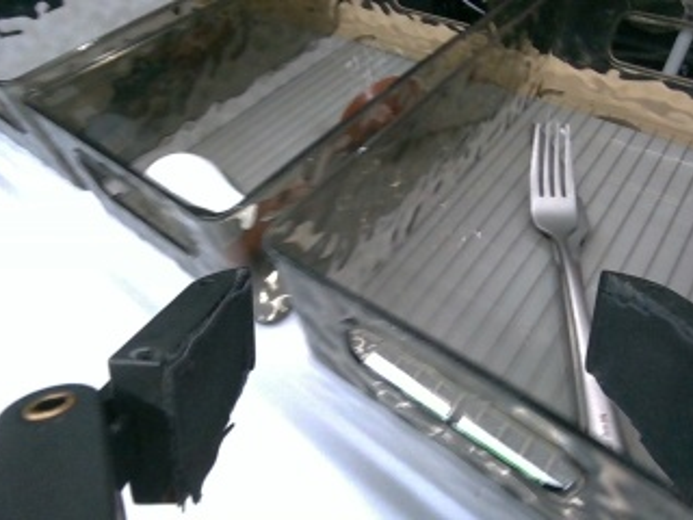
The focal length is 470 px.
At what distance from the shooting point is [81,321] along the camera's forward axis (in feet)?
0.803

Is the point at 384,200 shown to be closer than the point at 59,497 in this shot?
No

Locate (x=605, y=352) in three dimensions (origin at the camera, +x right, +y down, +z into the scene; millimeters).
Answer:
(51, 18, 90)

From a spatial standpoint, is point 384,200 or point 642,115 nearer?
point 384,200

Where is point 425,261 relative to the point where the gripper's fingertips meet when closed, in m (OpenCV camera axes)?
(0.025, -0.006, 0.129)

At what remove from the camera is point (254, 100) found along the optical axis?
1.159 ft

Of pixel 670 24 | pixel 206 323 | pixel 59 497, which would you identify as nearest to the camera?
pixel 59 497

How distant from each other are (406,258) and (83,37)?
35.3cm

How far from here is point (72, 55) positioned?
0.266 m

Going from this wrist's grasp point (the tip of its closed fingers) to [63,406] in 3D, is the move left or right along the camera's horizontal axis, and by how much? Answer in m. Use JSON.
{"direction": "left", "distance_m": 0.051}

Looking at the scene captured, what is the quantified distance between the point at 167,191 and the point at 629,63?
276 millimetres

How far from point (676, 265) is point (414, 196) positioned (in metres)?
0.134

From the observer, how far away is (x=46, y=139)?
28.2 centimetres

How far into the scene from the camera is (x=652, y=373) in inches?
3.00

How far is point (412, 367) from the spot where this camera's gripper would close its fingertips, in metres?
0.043

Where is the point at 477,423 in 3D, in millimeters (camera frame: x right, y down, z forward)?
(40, 50, 140)

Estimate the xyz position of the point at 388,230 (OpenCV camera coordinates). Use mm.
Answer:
(22, -15, 245)

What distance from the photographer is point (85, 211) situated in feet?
0.979

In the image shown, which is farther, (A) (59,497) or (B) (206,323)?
(B) (206,323)

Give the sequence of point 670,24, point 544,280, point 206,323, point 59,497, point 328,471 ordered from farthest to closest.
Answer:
point 670,24 → point 544,280 → point 328,471 → point 206,323 → point 59,497

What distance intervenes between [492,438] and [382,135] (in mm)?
136

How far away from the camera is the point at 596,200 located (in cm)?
25.3

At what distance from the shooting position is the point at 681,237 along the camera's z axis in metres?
0.230

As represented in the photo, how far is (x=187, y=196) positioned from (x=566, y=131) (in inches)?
9.14

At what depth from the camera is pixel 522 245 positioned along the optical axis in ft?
0.781

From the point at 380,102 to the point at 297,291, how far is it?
0.094 metres

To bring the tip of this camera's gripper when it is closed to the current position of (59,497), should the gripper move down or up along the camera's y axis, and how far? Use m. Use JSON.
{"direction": "down", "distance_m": 0.017}
